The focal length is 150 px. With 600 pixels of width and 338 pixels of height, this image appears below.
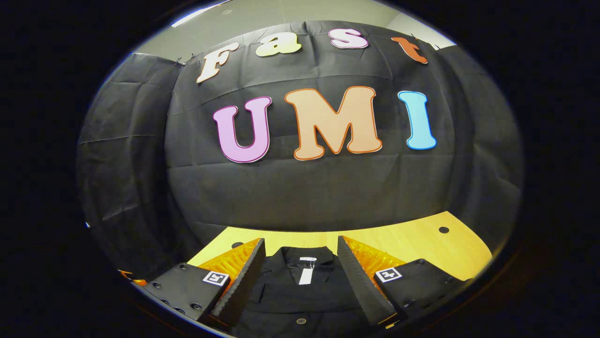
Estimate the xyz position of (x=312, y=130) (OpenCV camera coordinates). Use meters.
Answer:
(0.058, -0.223, 0.534)

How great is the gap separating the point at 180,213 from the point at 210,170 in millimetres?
481

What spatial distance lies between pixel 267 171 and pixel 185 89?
72.5 centimetres

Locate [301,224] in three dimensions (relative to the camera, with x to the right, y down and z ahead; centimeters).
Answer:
(2.0, 19.8, 65.4)

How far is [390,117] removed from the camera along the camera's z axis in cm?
46.7

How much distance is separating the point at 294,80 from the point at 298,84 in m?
0.027

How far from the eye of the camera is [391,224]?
1.904ft

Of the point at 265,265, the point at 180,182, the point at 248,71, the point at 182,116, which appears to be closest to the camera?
the point at 265,265

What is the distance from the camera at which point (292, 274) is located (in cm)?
37.7

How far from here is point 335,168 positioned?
56.3cm

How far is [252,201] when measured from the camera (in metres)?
0.660

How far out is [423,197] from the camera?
520 millimetres

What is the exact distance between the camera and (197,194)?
0.691 metres

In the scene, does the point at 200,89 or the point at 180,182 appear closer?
the point at 200,89

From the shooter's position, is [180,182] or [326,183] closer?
[326,183]

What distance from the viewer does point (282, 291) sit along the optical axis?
0.981 ft

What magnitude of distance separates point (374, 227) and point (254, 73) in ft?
3.050

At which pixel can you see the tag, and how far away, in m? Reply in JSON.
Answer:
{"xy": [305, 272], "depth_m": 0.376}
